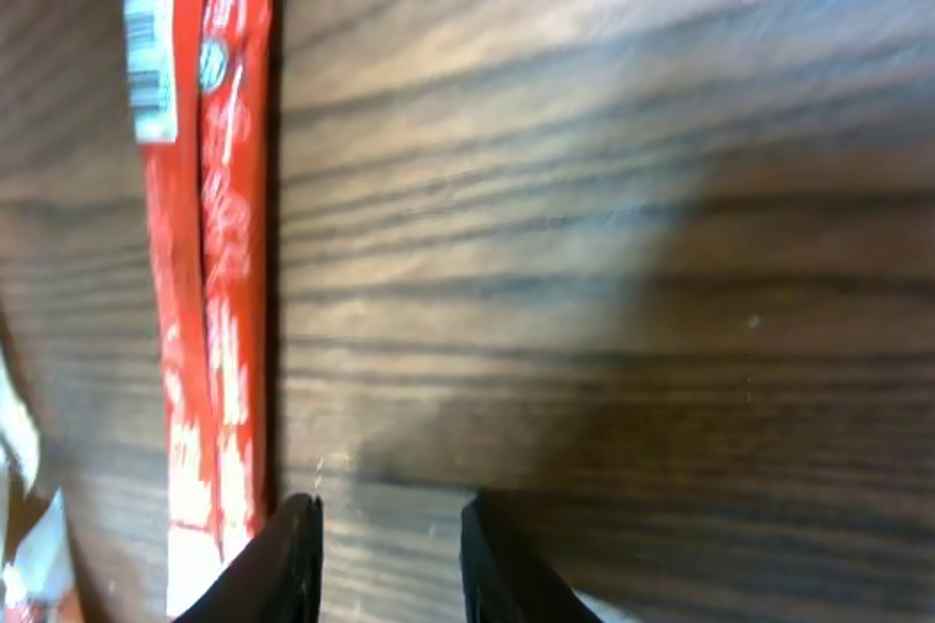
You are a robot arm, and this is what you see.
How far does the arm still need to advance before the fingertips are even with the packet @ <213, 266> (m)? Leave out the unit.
0.030
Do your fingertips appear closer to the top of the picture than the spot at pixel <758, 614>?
yes
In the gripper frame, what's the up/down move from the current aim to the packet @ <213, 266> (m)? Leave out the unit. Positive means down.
-0.035
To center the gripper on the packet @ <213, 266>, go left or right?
left
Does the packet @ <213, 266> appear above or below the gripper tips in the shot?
above
